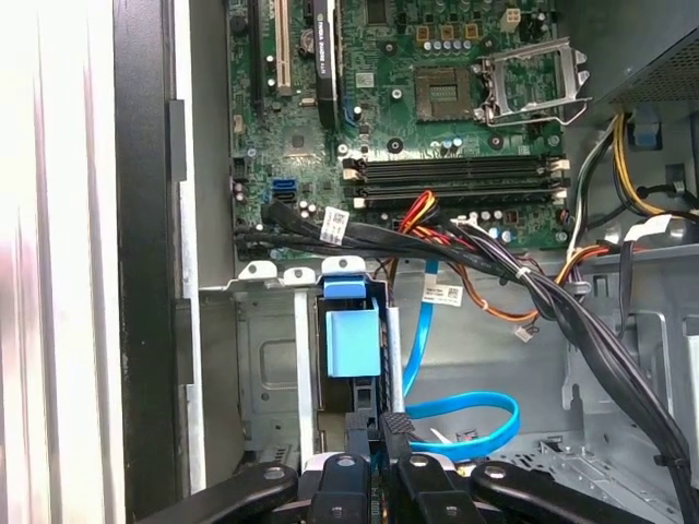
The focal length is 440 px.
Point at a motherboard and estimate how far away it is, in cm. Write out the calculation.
Position in the image: (363, 108)
Endpoints: (232, 124), (560, 124)
Apparent size = 560 - 232 = 328 px
Physical size ≈ 24.2 cm
Distance from the camera = focal length * physical size / apparent size = 440 * 24.2 / 328 = 32.5 cm
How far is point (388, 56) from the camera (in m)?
0.32
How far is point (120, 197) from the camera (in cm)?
15.8
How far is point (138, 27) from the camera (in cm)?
16.1
